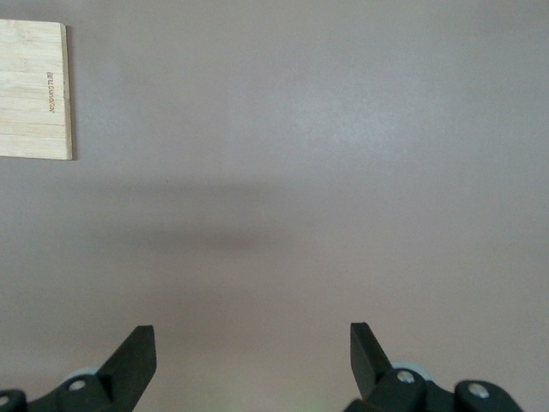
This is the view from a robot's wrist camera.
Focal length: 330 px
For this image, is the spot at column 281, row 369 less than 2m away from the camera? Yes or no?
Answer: yes
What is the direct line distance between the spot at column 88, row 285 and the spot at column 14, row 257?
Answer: 0.161m or so.
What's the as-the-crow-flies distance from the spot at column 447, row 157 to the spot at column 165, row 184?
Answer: approx 0.523m
